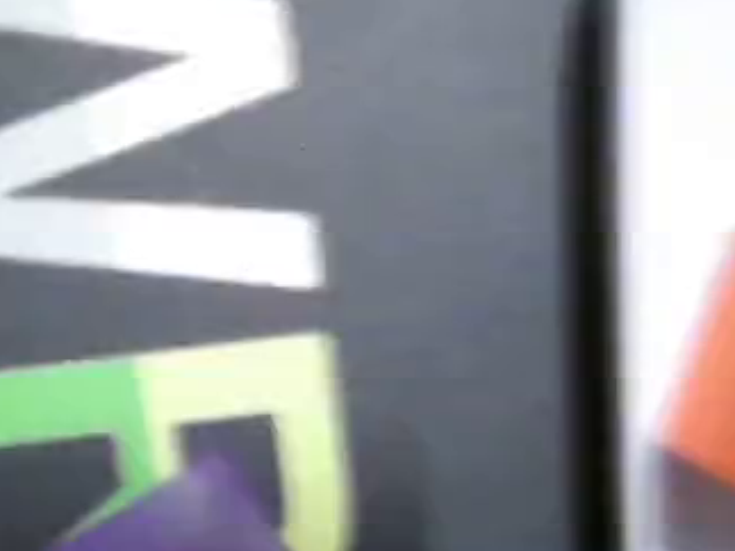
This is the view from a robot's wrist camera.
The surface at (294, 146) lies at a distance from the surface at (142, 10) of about 2.3 centimetres.
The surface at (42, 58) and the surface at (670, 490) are 9.1 centimetres apart.
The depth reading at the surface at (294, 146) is 9.5 centimetres.
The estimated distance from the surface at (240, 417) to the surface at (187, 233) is 2.4 centimetres.
